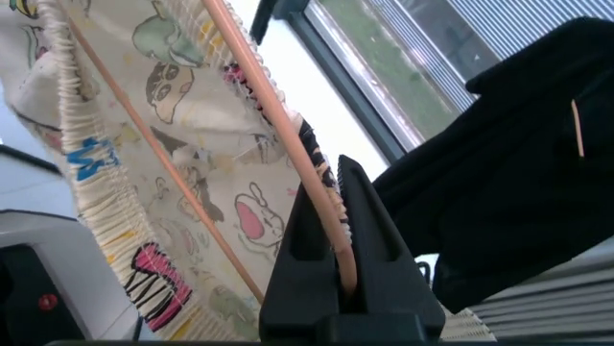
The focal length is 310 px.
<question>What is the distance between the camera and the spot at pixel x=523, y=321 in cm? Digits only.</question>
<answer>116.9</answer>
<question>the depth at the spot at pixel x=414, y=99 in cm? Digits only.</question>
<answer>140.5</answer>
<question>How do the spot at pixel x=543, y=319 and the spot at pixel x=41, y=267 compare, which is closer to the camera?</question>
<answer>spot at pixel x=41, y=267</answer>
